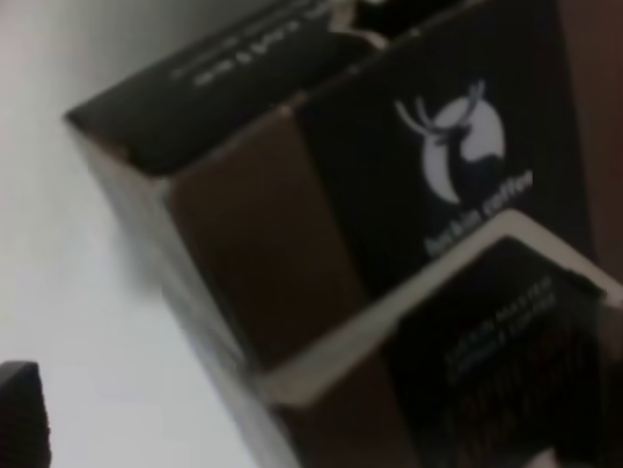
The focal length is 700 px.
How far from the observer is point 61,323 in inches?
6.16

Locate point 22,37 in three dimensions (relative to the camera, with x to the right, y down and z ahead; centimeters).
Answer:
(-5.1, -3.4, 12.3)

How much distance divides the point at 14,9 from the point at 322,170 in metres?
0.074

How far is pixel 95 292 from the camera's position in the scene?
154 mm

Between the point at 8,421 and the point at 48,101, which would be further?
the point at 48,101

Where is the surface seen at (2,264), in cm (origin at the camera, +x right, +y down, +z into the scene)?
(-6.5, 0.6, 14.7)

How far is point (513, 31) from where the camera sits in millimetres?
83

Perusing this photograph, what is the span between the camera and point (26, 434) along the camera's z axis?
11.2cm

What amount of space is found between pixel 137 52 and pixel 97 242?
1.66 inches

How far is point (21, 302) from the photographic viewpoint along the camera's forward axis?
0.152 metres

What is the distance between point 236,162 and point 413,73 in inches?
0.89

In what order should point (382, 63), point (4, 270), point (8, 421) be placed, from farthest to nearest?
point (4, 270) → point (8, 421) → point (382, 63)

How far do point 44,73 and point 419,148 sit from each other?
78 mm

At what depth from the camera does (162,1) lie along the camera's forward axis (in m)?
0.123

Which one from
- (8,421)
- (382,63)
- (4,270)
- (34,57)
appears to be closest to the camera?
(382,63)

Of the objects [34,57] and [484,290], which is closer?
[484,290]

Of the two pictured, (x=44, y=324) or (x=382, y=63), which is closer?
(x=382, y=63)

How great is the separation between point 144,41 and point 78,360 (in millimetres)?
77

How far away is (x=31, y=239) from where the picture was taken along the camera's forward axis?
14.5cm

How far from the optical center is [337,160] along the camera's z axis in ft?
0.257

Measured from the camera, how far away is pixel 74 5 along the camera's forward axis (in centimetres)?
12.1

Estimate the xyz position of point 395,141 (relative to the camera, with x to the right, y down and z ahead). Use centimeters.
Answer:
(1.0, -1.1, 8.1)
